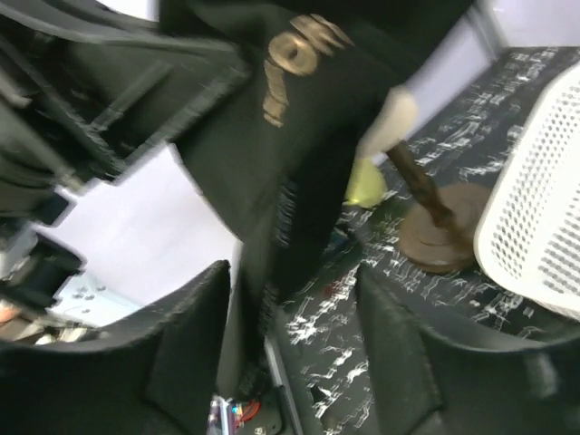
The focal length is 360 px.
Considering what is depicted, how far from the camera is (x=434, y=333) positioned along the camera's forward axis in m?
0.07

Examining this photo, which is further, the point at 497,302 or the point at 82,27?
the point at 497,302

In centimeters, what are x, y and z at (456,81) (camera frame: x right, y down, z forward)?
(35.1, -30.2, 75.9)

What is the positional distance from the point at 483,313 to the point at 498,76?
0.52 metres

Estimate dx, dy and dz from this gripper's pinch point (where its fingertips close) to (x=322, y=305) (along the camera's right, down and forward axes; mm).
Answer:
(51, 127, 466)

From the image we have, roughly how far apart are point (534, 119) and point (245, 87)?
1.492ft

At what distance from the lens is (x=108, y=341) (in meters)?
0.07

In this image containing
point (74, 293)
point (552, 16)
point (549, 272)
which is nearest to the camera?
point (549, 272)

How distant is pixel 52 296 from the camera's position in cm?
44.7

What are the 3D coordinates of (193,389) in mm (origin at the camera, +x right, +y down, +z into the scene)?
(-26, 44, 92)

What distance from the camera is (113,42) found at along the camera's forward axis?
0.465 ft

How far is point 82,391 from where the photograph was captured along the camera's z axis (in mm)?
50

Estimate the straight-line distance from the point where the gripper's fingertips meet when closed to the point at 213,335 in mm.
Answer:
46

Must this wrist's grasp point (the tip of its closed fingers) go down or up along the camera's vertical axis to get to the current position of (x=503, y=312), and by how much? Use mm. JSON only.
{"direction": "down", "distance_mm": 86}

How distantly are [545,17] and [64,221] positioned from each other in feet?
3.19

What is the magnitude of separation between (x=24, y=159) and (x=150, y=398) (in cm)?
18.2

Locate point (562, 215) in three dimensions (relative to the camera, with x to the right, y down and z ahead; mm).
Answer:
(329, -8, 429)

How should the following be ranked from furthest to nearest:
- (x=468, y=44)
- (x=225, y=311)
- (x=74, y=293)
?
(x=468, y=44) → (x=74, y=293) → (x=225, y=311)

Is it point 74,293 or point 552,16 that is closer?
point 74,293

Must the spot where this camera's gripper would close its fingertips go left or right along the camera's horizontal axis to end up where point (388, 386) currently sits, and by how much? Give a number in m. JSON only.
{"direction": "right", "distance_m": 0.027}

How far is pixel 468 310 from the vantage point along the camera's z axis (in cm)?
43.7

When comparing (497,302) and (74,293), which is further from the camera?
(74,293)

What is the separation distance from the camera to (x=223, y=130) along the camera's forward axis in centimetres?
15.4

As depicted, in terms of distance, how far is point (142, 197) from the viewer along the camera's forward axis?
722 mm

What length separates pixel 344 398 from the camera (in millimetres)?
472

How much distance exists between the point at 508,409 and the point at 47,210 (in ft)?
0.98

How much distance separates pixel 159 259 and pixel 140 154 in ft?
2.19
